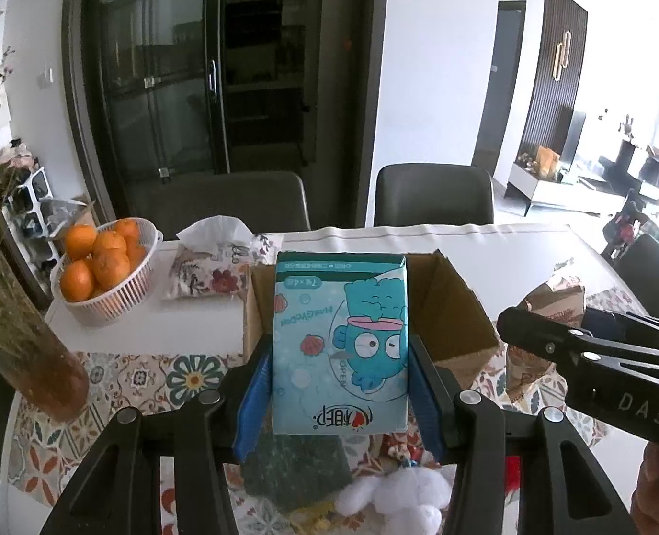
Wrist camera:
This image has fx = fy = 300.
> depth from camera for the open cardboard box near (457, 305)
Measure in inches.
12.4 in.
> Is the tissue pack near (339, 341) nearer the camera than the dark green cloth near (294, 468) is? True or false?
True.
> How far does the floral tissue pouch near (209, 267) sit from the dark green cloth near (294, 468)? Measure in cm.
32.7 cm.
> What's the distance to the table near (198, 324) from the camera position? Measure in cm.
43.0 cm.
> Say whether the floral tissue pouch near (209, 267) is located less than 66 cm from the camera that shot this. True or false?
True.
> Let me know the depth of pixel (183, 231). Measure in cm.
42.9 cm.
